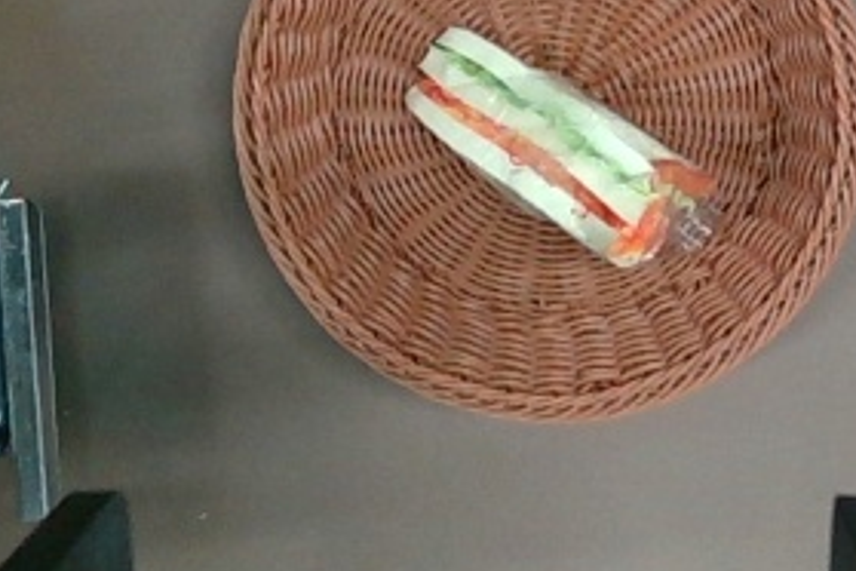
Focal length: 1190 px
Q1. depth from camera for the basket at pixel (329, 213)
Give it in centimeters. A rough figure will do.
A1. Roughly 58 cm from the viewpoint.

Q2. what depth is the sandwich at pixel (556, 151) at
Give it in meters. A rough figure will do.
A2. Somewhere near 0.51 m.

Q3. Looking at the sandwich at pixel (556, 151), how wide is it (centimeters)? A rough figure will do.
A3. I'd put it at 5 cm.

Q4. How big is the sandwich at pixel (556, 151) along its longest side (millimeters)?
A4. Around 163 mm, longest side.

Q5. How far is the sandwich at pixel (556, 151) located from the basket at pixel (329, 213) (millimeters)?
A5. approx 140 mm

